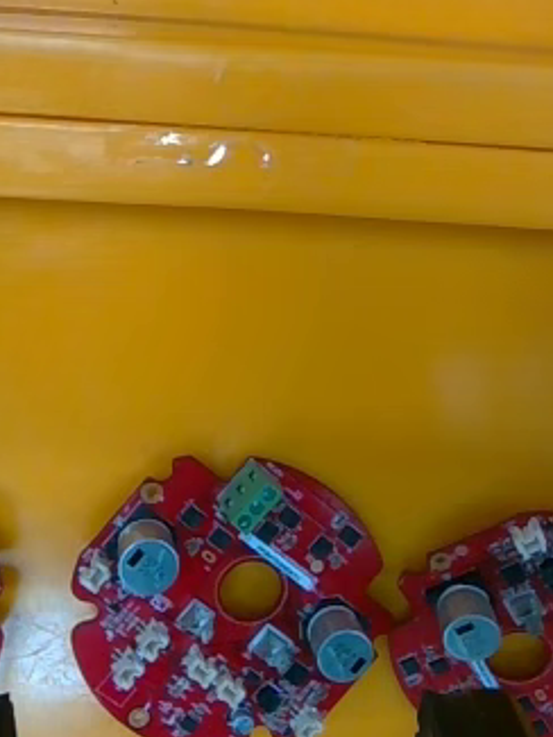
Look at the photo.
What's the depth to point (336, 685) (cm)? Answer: 27.4 cm.
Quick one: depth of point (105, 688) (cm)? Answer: 26.3 cm.
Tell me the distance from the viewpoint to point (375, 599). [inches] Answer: 11.0 in.
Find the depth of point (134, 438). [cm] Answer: 25.2 cm.
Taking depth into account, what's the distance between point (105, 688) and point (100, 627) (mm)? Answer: 20 mm.
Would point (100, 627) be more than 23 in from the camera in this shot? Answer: No.
